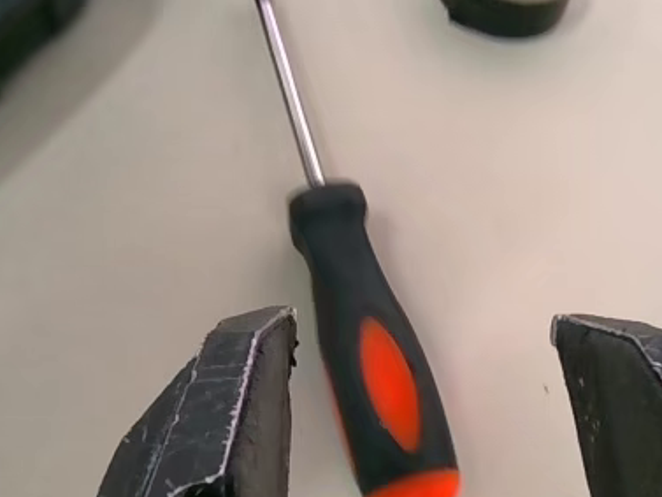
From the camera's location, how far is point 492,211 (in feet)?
0.656

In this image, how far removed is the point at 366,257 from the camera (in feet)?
0.583

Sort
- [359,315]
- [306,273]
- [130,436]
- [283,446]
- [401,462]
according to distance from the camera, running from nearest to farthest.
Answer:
[130,436] < [283,446] < [401,462] < [359,315] < [306,273]

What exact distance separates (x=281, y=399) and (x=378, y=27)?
0.564 feet

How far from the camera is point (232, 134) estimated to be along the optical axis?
8.31 inches

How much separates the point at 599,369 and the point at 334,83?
6.07 inches

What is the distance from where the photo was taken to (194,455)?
65 mm

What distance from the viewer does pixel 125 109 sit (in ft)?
0.700

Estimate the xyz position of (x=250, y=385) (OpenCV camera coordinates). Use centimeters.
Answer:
(-0.8, 1.4, 7.3)

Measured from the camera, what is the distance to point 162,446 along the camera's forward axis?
0.218ft

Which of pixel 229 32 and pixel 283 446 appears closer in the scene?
pixel 283 446

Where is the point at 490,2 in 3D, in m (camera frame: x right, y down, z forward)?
(0.052, -0.079, 0.231)

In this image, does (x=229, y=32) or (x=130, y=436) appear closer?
(x=130, y=436)

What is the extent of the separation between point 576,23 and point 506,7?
0.101 feet

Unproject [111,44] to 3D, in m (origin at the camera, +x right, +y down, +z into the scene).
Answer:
(-0.067, -0.062, 0.226)

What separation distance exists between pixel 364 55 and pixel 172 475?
0.188 m

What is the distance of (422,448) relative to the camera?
0.487 feet

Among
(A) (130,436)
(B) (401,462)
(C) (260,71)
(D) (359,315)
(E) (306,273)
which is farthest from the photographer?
(C) (260,71)

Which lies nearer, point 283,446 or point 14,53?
point 283,446

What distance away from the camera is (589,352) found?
0.091 metres

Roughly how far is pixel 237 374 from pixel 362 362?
8.9 cm

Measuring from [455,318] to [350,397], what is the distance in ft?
0.134

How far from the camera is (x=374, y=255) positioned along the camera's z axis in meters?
0.181
